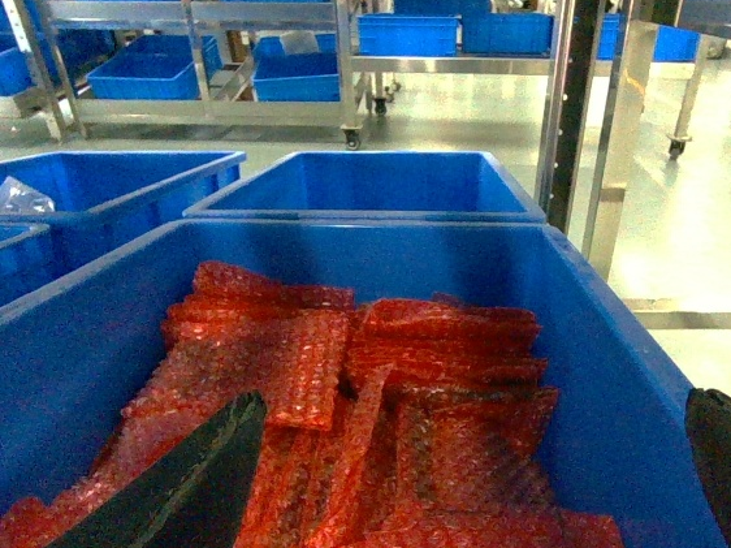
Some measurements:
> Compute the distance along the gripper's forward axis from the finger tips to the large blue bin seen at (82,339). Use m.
0.187 metres
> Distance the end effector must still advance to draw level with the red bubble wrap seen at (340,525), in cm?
7.8 centimetres
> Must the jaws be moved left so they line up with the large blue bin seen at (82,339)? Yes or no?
yes
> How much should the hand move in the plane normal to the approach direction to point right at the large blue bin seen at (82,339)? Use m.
0.226 metres to the left, 0.116 metres down
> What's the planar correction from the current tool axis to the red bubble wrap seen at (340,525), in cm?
4.9 centimetres to the left, 14.2 centimetres down
